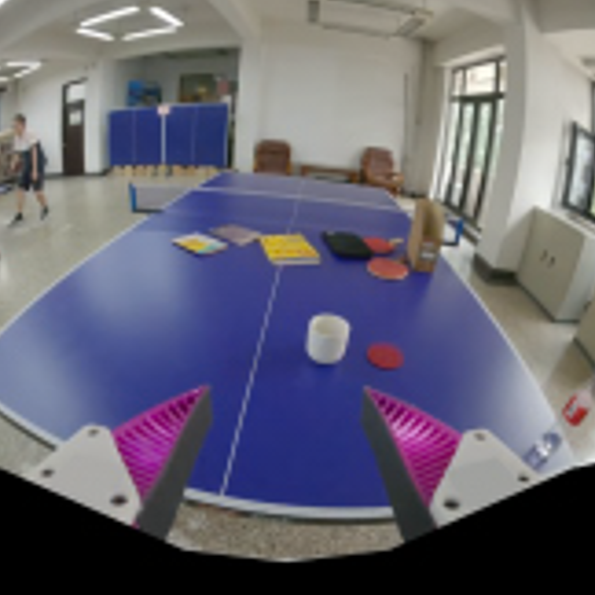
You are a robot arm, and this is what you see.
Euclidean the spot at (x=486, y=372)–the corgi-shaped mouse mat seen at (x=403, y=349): Not in view.
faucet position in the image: Can't see any faucet.
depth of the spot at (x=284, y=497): 0.43 m.
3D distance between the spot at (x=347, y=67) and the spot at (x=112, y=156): 5.64 m.
